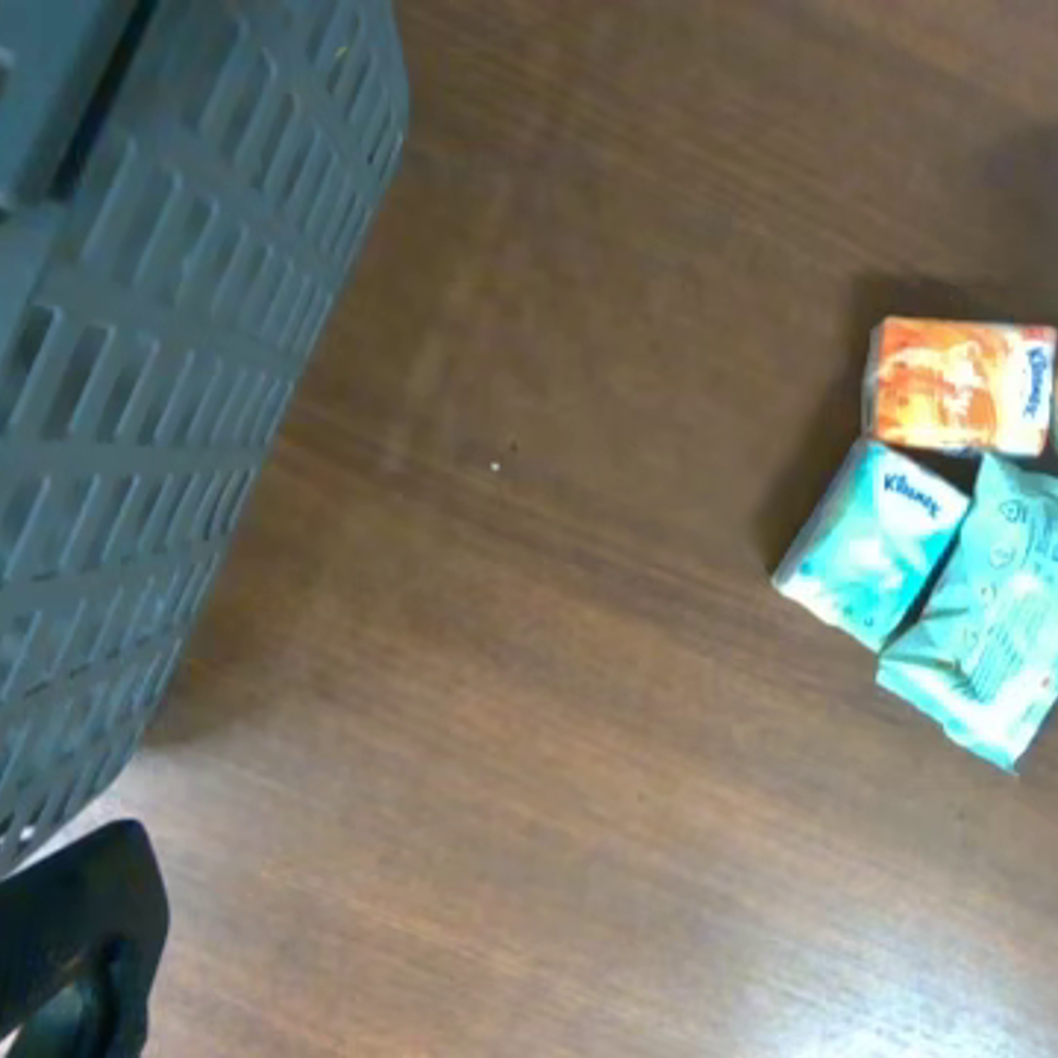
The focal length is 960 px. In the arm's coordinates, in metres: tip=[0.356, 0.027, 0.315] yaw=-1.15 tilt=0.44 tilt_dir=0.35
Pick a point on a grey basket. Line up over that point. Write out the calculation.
Grey basket: pixel (98, 339)
Going straight down, the gripper lands at: (616, 598)
Error right in the picture ≈ -0.116 m
Error up in the picture ≈ 0.074 m
Picture right, in the arm's axes = (cos(yaw), sin(yaw)) = (cos(-1.15), sin(-1.15)) = (0.408, -0.913)
Picture up, in the arm's axes = (-sin(yaw), cos(yaw)) = (0.913, 0.408)
Move = error right × picture right + error up × picture up = -0.116 × (0.408, -0.913) + 0.074 × (0.913, 0.408) = (0.020, 0.136) m
Target = tip + move = (0.356, 0.027) + (0.020, 0.136) = (0.376, 0.163) m
Distance to move = √(0.020² + 0.136²) = 0.137 m
Already lined up (within 0.02 m)? 0.137 ≥ 0.02, so no
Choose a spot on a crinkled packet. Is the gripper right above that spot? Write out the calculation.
Crinkled packet: pixel (980, 662)
Going straight down, the gripper lands at: (616, 598)
Error right in the picture ≈ 0.147 m
Error up in the picture ≈ -0.022 m
Picture right, in the arm's axes = (cos(yaw), sin(yaw)) = (cos(-1.15), sin(-1.15)) = (0.408, -0.913)
Picture up, in the arm's axes = (-sin(yaw), cos(yaw)) = (0.913, 0.408)
Move = error right × picture right + error up × picture up = 0.147 × (0.408, -0.913) + (-0.022) × (0.913, 0.408) = (0.040, -0.143) m
Target = tip + move = (0.356, 0.027) + (0.040, -0.143) = (0.396, -0.116) m
Distance to move = √(0.040² + (-0.143)²) = 0.148 m
Lined up (within 0.02 m)? 0.148 ≥ 0.02, so no
